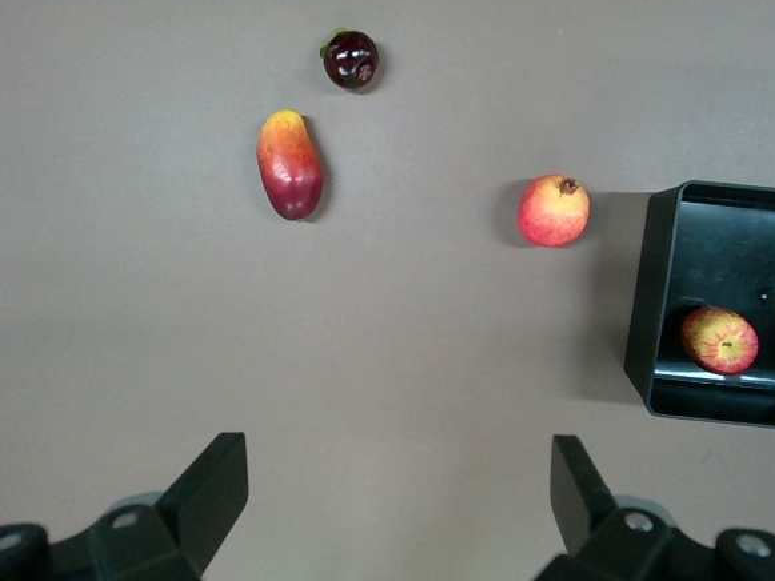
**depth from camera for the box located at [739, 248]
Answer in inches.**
23.9

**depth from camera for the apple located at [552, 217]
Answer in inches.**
21.2

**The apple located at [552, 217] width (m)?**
0.073

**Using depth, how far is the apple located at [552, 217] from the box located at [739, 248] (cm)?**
24.9

